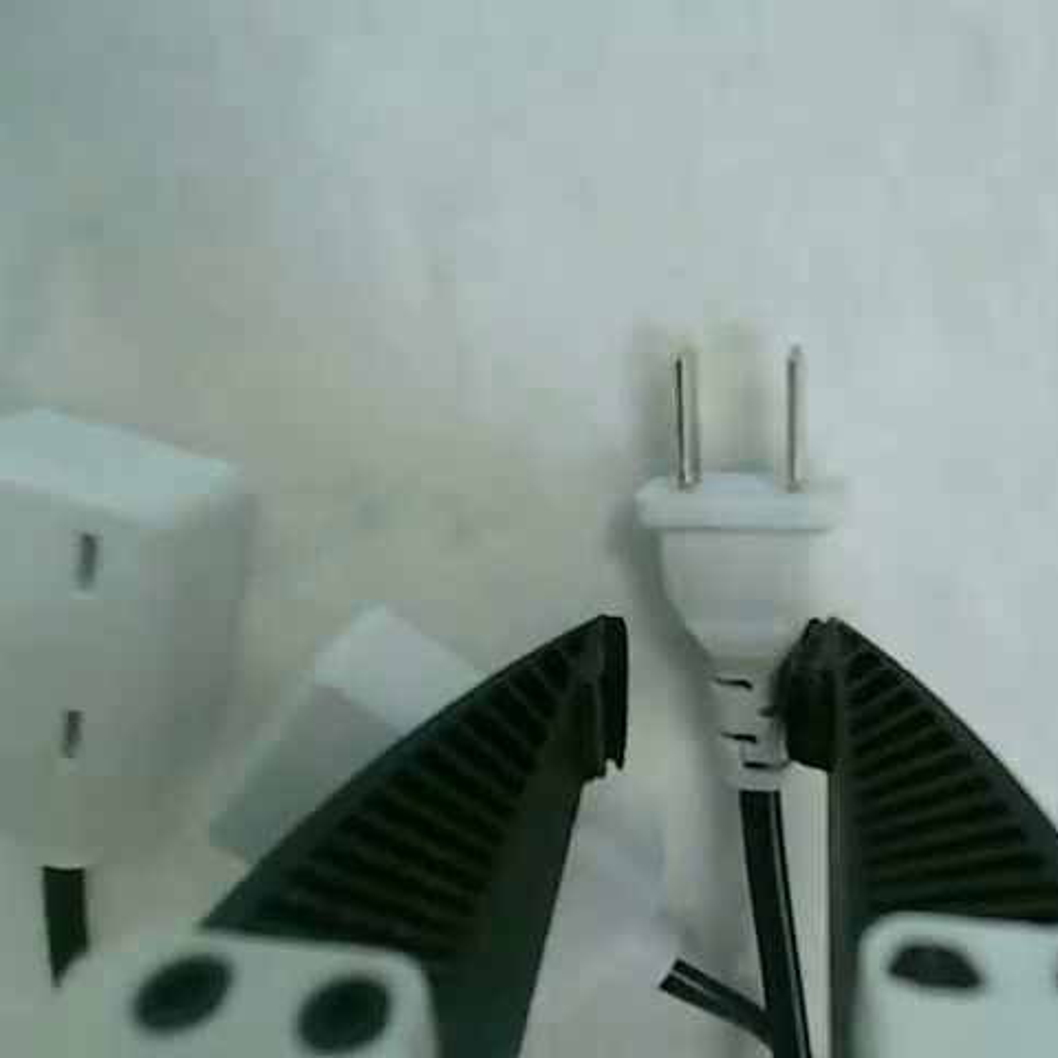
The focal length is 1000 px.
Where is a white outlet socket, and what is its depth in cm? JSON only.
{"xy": [71, 605], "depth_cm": 12.5}
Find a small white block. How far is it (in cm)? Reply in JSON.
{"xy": [327, 717], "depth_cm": 13.2}
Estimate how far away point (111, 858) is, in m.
0.145
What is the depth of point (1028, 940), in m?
0.078
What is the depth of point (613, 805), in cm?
13.8
